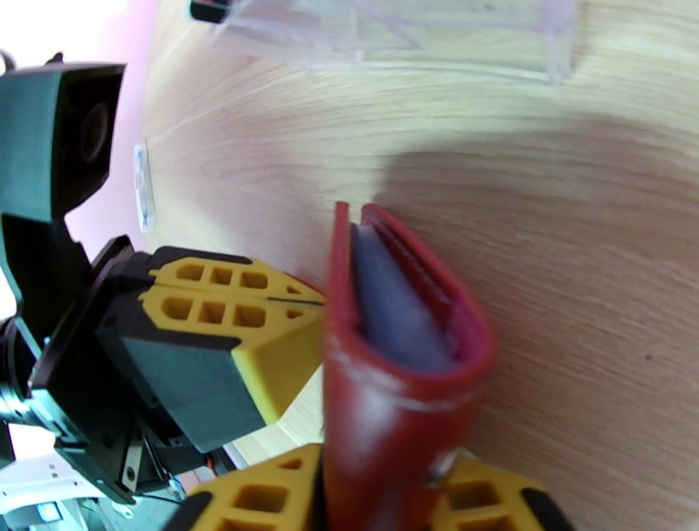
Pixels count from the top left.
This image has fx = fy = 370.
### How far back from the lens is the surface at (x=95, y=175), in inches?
I'd estimate 3.6 inches.

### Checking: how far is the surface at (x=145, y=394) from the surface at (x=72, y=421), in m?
Around 0.034 meters, point to point.

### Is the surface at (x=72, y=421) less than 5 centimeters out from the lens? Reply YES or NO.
NO

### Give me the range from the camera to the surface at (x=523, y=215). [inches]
I'd say 2.9 inches.

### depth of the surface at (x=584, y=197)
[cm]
About 6.1 centimeters from the camera.

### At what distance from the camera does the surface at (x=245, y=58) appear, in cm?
15.5 centimeters from the camera.

